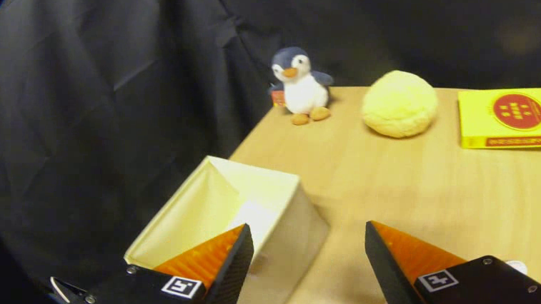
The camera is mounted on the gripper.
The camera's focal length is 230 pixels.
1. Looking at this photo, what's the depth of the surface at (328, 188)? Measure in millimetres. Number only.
443
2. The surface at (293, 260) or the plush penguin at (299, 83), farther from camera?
plush penguin at (299, 83)
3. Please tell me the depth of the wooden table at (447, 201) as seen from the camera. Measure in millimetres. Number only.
299
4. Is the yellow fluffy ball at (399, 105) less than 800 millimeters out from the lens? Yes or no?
yes
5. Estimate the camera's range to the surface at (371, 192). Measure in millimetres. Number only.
389
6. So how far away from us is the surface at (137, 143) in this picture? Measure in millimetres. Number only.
780
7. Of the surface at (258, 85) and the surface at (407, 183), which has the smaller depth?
surface at (407, 183)
